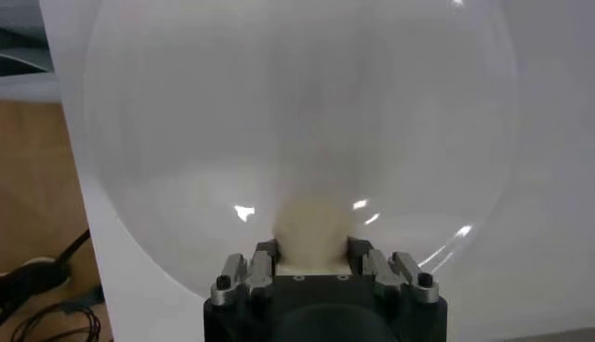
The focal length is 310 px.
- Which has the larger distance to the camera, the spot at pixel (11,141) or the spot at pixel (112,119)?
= spot at pixel (11,141)
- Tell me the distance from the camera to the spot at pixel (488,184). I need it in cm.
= 24.6
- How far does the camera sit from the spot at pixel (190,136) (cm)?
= 23.4
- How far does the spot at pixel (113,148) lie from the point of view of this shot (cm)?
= 22.0
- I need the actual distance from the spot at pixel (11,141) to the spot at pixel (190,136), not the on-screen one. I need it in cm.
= 105.8
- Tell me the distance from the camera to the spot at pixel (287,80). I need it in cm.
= 23.4
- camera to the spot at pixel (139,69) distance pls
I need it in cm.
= 21.6
